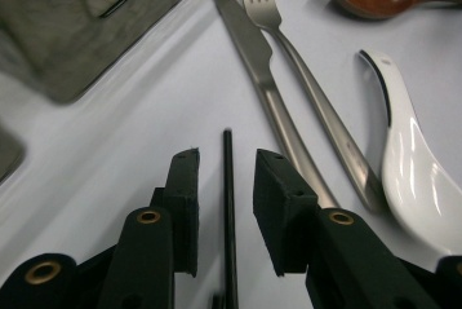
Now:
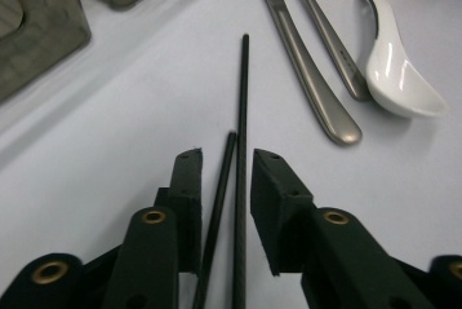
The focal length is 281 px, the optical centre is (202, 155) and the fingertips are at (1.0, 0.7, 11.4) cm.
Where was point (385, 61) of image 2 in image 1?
[407, 165]
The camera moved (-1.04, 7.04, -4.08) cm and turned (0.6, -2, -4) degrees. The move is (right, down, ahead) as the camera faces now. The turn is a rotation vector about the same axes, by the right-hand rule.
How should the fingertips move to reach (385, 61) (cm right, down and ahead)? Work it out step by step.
In image 1: (407, 165)
Lens distortion: small
With the camera's turn undone = (407, 165) rotated by (-0.6, 2, 4) degrees = (421, 183)
Shift in y = 183 − 61 = 122 px
Pixels from centre = 183 − 155 = 28 px
Depth = (focal length × move down − pixels from centre × move ahead) ÷ shift = (281 × 7.04 − 28 × (-4.08)) ÷ 122 = (1978.24 − (-114.24)) ÷ 122 = 2092.48 ÷ 122 = 17.2 cm
Right of the camera = (x − centre x) × depth ÷ focal length = (385 − 202) × 17.2 ÷ 281 = 11.2 cm
Down from the camera = (y − centre y) × depth ÷ focal length = (61 − 155) × 17.2 ÷ 281 = -5.8 cm
Offset = (right, down, depth) − fingertips = (11.2, -5.8, 17.2) − (1.0, 0.7, 11.4) = (10.2, -6.5, 5.8) cm
Would the fingertips close on that exact spot? no
